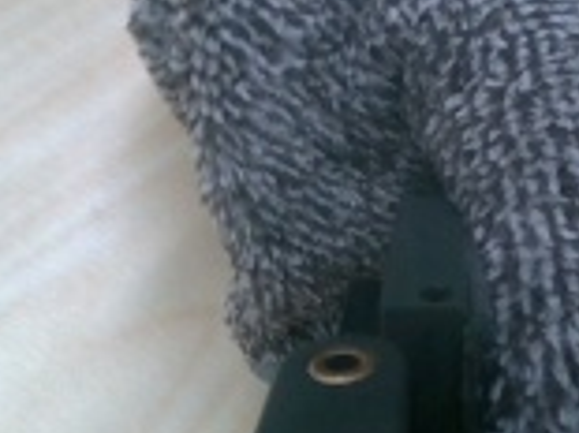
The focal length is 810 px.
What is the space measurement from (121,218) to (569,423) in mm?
114

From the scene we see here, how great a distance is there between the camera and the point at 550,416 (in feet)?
0.233

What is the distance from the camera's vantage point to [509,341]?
0.075m

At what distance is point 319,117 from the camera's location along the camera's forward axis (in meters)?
0.107

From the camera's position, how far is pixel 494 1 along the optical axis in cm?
9.3

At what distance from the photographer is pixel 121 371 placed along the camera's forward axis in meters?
0.158

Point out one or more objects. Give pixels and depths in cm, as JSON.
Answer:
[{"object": "grey fuzzy cloth", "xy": [453, 91], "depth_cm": 9.1}]

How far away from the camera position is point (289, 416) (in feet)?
0.214

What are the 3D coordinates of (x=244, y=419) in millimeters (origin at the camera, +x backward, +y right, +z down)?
(-159, -7, 38)

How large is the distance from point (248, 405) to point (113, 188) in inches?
1.96

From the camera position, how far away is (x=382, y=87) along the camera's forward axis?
0.102 metres

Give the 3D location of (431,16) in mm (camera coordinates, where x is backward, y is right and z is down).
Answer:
(-96, 17, -24)

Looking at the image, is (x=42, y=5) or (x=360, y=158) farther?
(x=42, y=5)

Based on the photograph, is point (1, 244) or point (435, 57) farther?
point (1, 244)

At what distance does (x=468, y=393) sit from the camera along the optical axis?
7.7cm

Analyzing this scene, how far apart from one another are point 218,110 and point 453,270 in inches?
1.88

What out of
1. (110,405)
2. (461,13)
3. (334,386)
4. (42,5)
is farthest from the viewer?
(42,5)

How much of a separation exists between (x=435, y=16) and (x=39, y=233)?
97 mm
